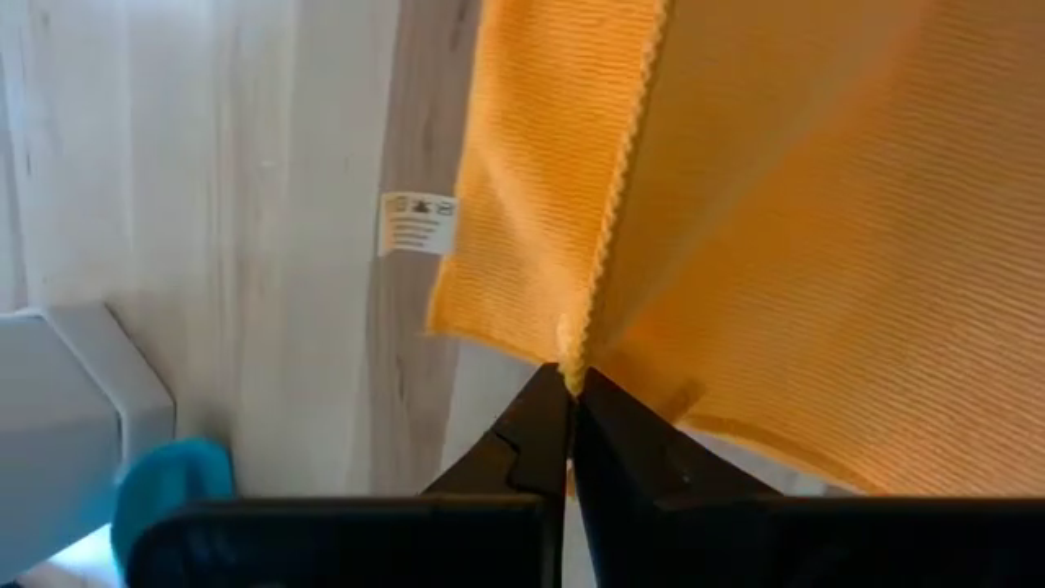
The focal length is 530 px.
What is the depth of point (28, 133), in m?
0.262
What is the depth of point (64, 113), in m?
0.250
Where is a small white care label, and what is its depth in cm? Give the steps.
Location: (418, 224)
Edges: (415, 250), (417, 193)
Size in pixels = sqrt((417 - 415)**2 + (250 - 193)**2) = 57 px
True size ~ 2.1 cm
Distance = focal length * true size / size in pixels = 530 * 2.1 / 57 = 19.5 cm
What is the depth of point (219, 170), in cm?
22.3
